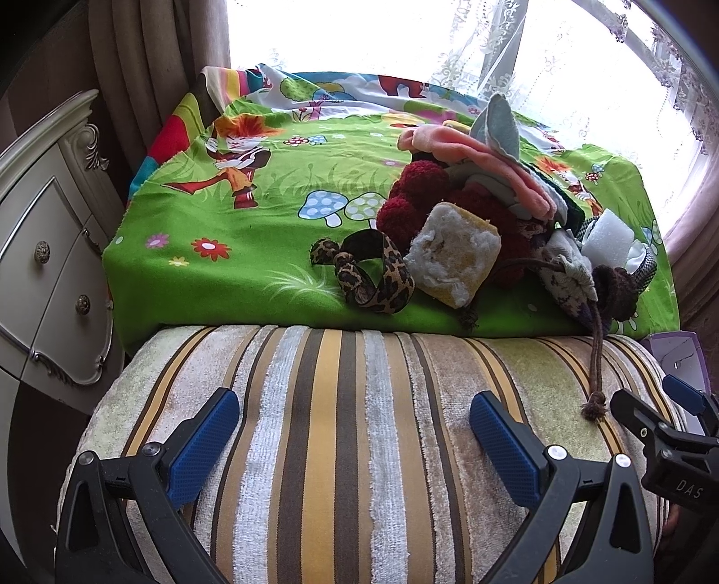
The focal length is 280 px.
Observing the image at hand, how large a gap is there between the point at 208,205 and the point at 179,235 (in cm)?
7.1

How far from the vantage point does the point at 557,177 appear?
0.388 m

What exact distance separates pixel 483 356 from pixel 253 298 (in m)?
0.147

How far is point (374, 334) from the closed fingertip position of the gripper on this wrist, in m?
0.040

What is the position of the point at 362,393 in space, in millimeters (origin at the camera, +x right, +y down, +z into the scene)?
(4, 36, 115)

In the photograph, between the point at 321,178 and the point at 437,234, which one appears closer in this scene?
the point at 437,234

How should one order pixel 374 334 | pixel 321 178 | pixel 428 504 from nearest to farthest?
pixel 428 504 < pixel 374 334 < pixel 321 178

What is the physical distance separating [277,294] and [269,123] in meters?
0.386

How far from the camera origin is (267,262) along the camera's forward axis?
0.211 meters

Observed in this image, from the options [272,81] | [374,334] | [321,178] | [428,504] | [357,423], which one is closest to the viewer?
[428,504]

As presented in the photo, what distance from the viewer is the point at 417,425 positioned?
4.06 inches

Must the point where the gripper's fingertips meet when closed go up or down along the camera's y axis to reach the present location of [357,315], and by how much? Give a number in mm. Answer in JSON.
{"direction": "up", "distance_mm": 32}

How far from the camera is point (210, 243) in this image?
0.207 metres

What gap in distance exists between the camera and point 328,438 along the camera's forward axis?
0.097m

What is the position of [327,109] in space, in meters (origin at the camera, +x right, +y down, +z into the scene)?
(-0.053, -0.393, 0.437)

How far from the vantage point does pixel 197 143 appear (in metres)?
0.283

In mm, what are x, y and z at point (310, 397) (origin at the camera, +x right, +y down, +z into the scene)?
(-18, 37, 112)

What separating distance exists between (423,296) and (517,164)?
125 millimetres

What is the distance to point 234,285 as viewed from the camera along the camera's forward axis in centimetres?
17.9

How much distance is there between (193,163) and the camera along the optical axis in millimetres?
274

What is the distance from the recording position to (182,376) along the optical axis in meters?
0.121

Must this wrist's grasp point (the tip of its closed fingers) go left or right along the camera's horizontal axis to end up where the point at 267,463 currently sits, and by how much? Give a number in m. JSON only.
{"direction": "left", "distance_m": 0.032}

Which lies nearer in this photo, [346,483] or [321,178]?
[346,483]

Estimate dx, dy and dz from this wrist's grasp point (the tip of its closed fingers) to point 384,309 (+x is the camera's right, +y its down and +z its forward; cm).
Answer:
(1.9, -3.5, 3.9)

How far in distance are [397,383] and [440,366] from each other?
2.7 cm

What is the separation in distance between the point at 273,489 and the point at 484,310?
0.183 meters
